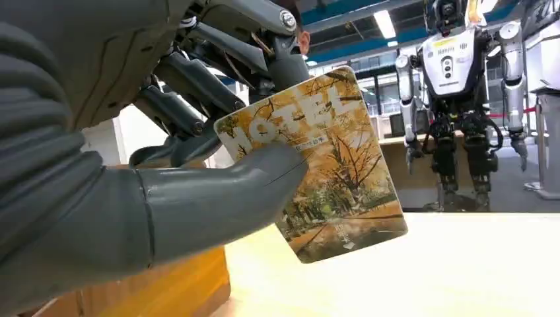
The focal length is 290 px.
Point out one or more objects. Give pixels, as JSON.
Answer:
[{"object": "hotel card", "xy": [323, 166]}]

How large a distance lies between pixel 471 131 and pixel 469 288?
1.46 metres

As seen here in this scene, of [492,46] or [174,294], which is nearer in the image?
[174,294]

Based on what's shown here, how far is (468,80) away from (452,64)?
0.12m

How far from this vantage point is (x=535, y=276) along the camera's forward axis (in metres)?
0.24

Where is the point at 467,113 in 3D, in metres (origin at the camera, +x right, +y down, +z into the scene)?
(0.941, -0.263, 1.474)

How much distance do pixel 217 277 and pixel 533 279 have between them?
0.855 ft

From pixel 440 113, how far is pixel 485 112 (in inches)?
8.06

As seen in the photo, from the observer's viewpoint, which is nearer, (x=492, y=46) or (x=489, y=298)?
(x=489, y=298)

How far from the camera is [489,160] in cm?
139.8

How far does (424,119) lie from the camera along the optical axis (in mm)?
1716

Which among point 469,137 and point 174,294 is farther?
point 469,137

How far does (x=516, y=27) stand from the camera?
51.49 inches

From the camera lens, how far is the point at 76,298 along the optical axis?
0.503 feet

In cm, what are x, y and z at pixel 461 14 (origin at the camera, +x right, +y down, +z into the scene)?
(88.0, -75.5, 142.1)

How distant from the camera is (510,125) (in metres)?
1.37

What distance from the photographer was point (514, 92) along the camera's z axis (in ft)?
4.42

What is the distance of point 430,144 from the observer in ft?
5.42
